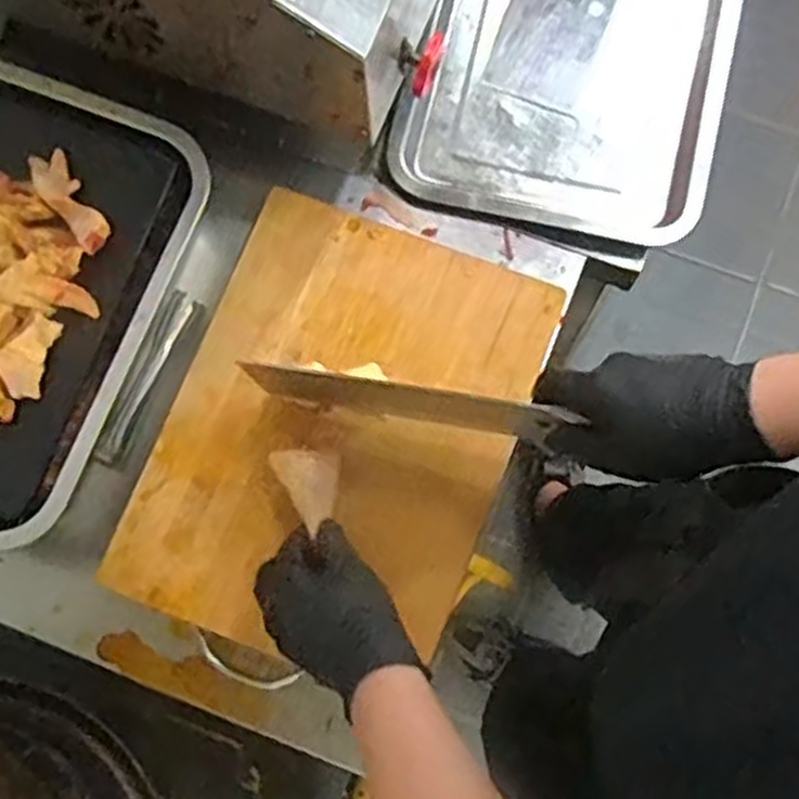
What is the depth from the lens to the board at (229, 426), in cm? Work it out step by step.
Edge pixels: (415, 236), (255, 650)
Actual size across the view ≈ 33.9 cm
Apparent size = √((415 - 255)² + (650 - 236)²) = 444 px
Focal length ≈ 860 px
Depth = focal length × actual size / apparent size = 860 × 33.9 / 444 = 65.7 cm
